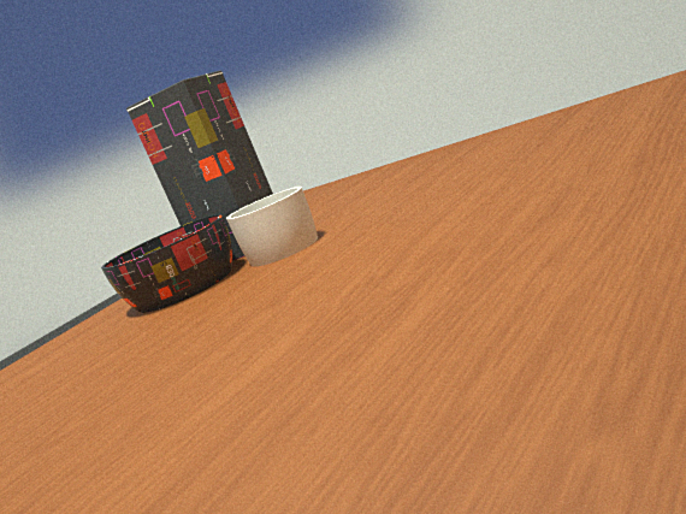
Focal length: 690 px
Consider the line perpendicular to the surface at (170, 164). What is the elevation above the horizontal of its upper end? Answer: 0°
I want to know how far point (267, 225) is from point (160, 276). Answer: 9 centimetres
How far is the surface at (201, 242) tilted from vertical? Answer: 4°
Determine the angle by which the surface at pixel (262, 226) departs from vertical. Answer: 1°
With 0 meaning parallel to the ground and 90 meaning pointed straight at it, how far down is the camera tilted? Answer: 13°
